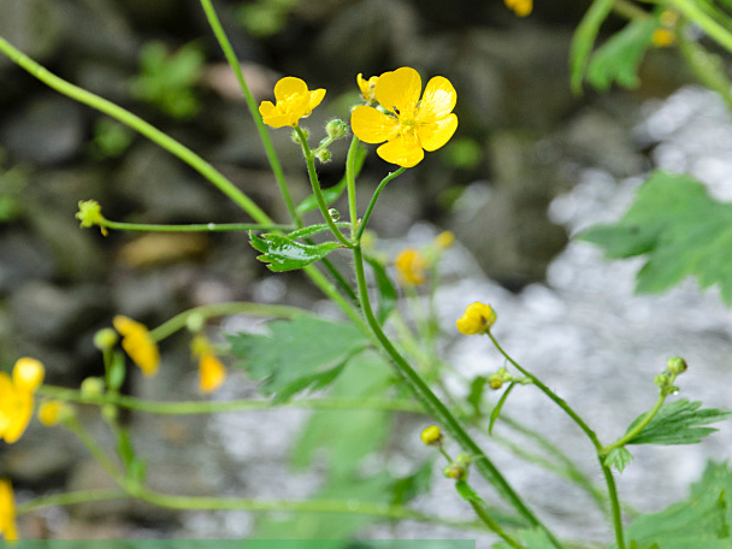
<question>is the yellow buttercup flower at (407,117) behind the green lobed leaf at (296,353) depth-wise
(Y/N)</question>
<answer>N</answer>
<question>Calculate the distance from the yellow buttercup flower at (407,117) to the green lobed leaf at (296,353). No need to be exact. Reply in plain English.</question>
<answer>The actual distance between the yellow buttercup flower at (407,117) and the green lobed leaf at (296,353) is close to 14 cm.</answer>
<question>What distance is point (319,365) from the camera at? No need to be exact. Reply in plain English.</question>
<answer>The range from the camera to point (319,365) is 41 cm.</answer>
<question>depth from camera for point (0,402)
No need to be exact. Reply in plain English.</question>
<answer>Looking through the camera, point (0,402) is about 42 cm away.</answer>
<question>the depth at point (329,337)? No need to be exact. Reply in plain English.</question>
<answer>Measured from the camera, point (329,337) is 42 cm away.</answer>
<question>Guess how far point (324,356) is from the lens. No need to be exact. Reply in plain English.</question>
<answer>The scene depth at point (324,356) is 41 cm.</answer>
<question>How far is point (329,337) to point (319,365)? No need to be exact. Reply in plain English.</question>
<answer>The distance of point (329,337) from point (319,365) is about 1 cm.</answer>
